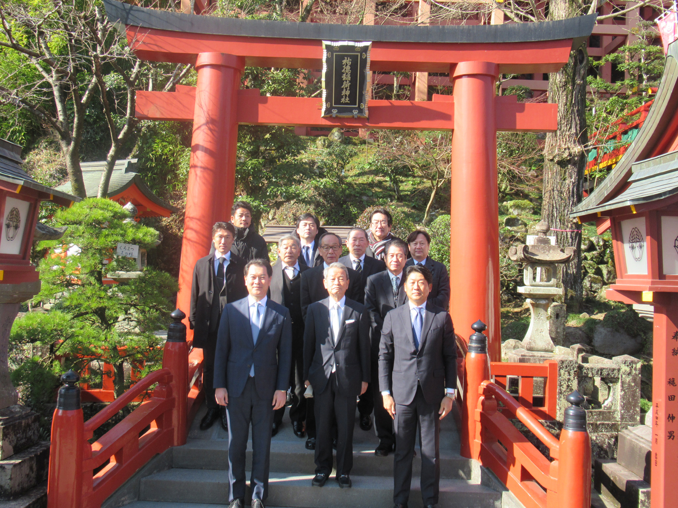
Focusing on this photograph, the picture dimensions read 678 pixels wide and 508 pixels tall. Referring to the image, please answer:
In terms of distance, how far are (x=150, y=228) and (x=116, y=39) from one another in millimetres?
4408

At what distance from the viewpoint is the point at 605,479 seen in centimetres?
458

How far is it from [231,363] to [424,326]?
1336 mm

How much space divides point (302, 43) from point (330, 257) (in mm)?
3141

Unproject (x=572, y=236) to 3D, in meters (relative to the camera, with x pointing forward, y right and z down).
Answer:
(9.55, 4.67, -0.36)

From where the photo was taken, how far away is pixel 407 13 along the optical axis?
2173cm

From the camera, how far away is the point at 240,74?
233 inches

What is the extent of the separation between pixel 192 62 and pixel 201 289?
132 inches

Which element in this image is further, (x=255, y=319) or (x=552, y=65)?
(x=552, y=65)

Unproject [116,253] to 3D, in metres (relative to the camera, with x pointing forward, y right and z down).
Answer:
(4.62, -2.16, -0.01)

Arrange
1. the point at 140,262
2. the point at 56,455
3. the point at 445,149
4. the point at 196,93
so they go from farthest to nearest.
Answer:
1. the point at 445,149
2. the point at 140,262
3. the point at 196,93
4. the point at 56,455

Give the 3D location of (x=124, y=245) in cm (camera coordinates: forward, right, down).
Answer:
(457, -205, -8)

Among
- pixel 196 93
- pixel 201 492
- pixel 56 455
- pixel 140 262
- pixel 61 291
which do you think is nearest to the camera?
pixel 56 455

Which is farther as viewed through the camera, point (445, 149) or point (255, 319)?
point (445, 149)

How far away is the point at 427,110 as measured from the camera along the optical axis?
575cm

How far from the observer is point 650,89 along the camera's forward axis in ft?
49.6

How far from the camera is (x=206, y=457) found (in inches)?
149

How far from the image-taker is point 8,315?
3.63 m

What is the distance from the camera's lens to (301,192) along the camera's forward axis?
12.8 metres

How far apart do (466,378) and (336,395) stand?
3.98 ft

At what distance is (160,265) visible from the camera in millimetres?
13320

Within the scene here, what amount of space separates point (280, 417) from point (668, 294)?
9.99ft

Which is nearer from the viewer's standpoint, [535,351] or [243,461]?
[243,461]
